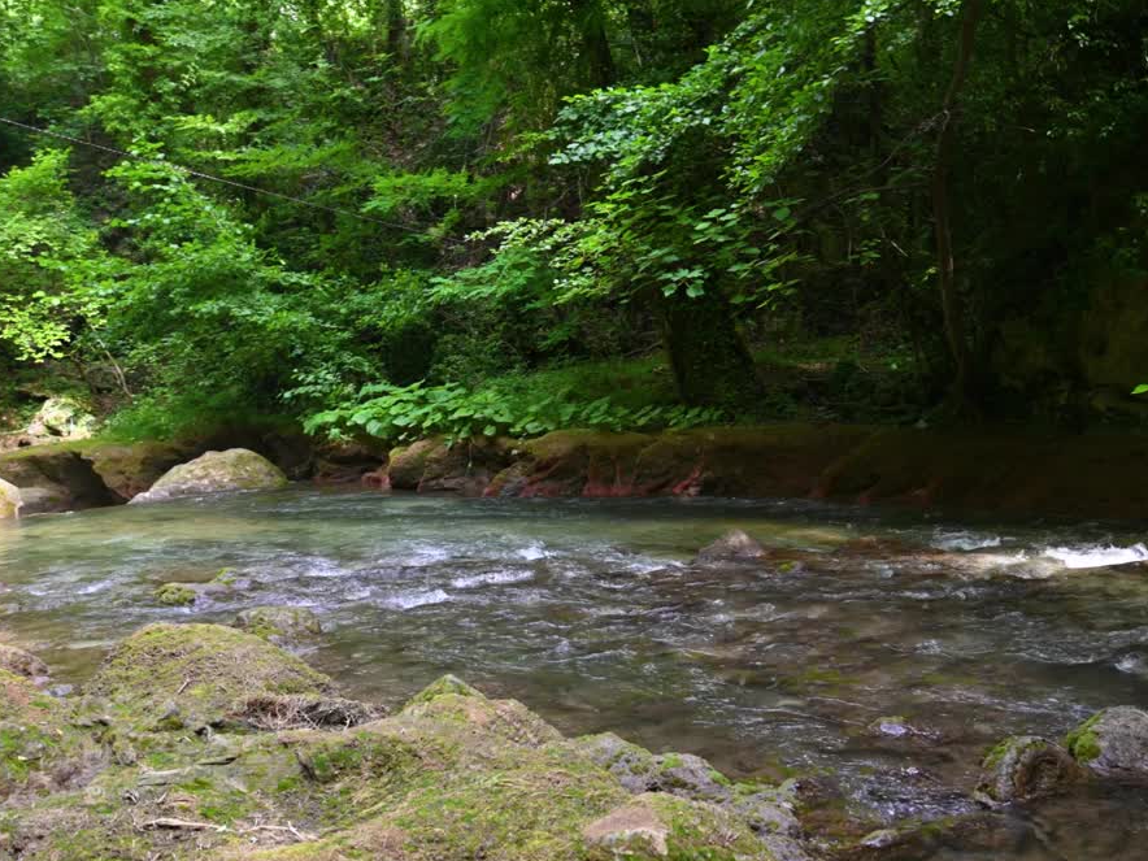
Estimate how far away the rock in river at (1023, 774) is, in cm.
324.2
